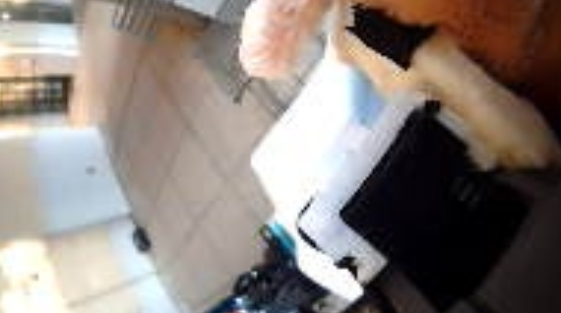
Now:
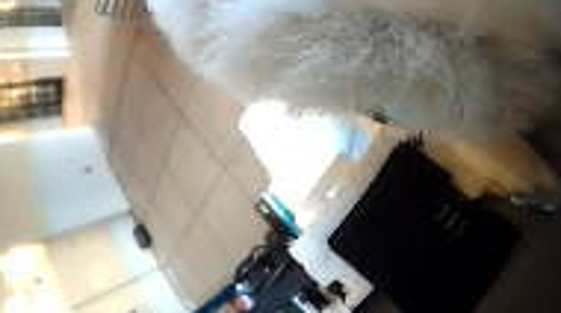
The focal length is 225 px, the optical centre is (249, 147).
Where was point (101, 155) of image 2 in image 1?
[105, 155]
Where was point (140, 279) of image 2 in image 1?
[138, 282]
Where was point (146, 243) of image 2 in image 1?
[144, 247]
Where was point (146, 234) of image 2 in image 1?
[145, 238]
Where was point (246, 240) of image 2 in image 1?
[246, 254]
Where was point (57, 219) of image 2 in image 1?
[58, 217]
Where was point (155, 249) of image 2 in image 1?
[153, 254]
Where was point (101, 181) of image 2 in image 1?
[103, 182]
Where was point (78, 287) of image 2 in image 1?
[76, 287]
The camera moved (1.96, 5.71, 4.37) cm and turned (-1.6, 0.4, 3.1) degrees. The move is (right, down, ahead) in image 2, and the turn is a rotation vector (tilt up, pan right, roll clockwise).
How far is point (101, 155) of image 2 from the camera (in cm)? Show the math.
Same point in image 1: (105, 155)
Lens distortion: too large to triangulate
Depth by eye ≈ 338.4 cm
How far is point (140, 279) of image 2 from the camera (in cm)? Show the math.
Same point in image 1: (138, 282)
Lens distortion: too large to triangulate
Depth by eye ≈ 245.6 cm
